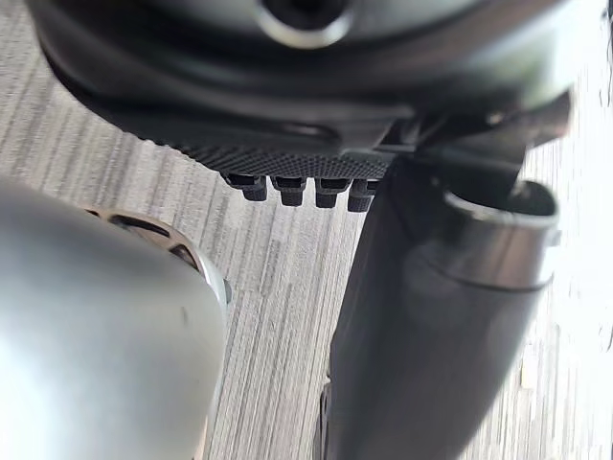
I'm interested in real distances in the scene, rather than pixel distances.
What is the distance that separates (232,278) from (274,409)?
0.295 metres

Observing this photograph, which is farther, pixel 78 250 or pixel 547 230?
pixel 78 250

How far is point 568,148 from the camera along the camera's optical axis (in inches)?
48.82

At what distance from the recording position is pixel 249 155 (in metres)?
0.055

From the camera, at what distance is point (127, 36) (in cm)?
3.5

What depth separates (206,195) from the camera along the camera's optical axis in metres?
0.557

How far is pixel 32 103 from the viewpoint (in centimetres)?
43.8

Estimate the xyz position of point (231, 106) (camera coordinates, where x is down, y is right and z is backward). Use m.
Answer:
(-0.020, -0.013, -0.041)

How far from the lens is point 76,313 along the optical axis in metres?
0.068

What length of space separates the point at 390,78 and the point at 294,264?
2.001ft

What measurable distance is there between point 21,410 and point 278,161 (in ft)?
0.288

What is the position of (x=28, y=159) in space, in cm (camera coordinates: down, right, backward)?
(-13.4, -45.1, -43.4)

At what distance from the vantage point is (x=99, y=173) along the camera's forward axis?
0.477 meters

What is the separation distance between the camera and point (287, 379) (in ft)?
2.045

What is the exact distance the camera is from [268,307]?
608 millimetres

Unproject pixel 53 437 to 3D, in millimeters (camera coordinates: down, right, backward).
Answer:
(51, -71, -74)

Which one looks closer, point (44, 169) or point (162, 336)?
point (162, 336)

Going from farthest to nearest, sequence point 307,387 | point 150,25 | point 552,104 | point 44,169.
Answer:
point 307,387, point 44,169, point 552,104, point 150,25

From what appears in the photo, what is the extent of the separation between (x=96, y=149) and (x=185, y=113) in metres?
0.577

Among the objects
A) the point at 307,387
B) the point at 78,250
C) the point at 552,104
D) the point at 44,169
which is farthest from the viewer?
the point at 307,387

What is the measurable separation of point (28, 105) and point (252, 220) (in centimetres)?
39.4

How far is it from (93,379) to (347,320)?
6.1 cm

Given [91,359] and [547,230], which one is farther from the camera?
[91,359]
